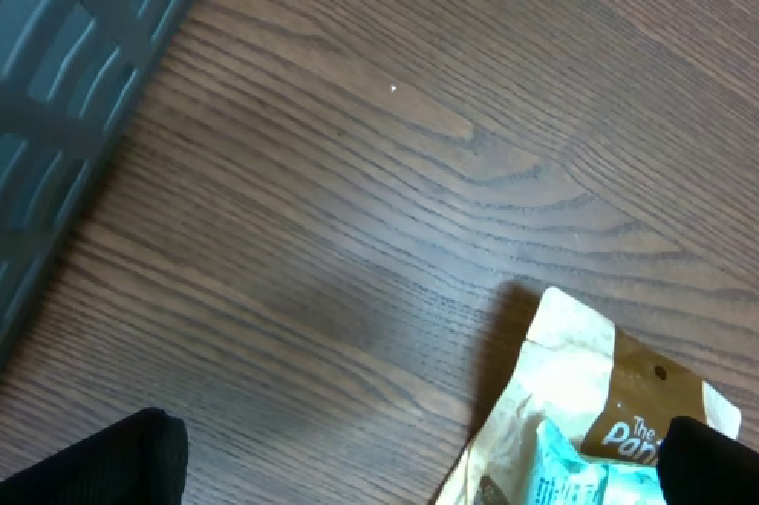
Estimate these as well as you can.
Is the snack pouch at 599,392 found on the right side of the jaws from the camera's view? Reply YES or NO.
YES
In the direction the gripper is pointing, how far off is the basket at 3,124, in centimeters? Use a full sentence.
Projected onto the approach axis, the distance from the fingertips to the basket at 3,124 comes to 4.7 centimetres.
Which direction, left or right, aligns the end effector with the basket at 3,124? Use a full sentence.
In this image, the basket at 3,124 sits on the gripper's left.
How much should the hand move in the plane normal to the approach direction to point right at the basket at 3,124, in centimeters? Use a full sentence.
The sideways and vertical offset from the gripper's axis to the basket at 3,124 is 9.7 centimetres left and 5.0 centimetres up.
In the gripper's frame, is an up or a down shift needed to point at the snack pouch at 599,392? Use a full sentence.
To aim directly at the snack pouch at 599,392, the end effector must shift, in its own frame, down.
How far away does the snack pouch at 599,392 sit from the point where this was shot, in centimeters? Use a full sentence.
In camera coordinates, the snack pouch at 599,392 has a depth of 21.8 centimetres.
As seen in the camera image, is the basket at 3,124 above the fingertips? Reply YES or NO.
YES.
